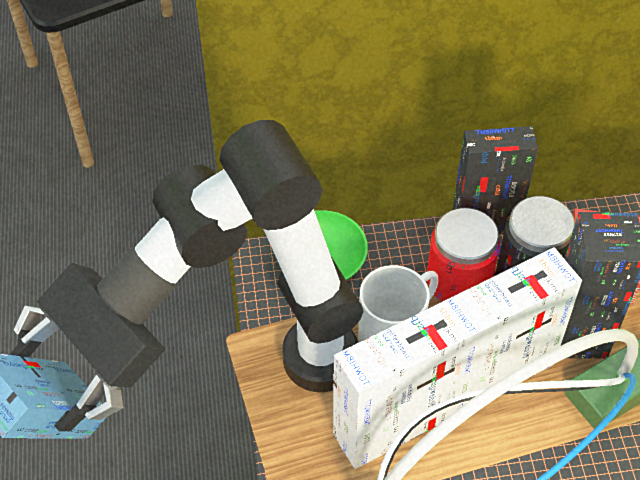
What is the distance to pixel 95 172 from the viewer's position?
8.638 feet

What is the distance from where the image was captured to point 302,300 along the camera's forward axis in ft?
4.14

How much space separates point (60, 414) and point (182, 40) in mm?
1873

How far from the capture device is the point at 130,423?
2245 mm

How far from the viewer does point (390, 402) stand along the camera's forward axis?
1.25m

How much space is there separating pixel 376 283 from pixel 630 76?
0.73 m

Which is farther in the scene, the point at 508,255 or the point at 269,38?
the point at 269,38

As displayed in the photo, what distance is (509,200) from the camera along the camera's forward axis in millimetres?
1488

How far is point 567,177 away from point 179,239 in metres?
1.14

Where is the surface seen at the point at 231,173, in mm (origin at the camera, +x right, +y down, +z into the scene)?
(-86, -65, 1081)

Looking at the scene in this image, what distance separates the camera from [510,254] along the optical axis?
1404 millimetres

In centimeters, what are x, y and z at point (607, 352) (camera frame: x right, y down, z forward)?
(36.7, 14.3, 141.6)

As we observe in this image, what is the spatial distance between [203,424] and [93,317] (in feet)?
3.69

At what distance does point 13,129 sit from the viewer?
2715 millimetres

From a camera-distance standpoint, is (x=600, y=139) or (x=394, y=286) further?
(x=600, y=139)

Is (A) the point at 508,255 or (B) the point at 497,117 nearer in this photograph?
(A) the point at 508,255

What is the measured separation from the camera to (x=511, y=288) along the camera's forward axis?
1.26m

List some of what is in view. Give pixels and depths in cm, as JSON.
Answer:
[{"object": "box", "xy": [602, 275], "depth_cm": 127.6}]
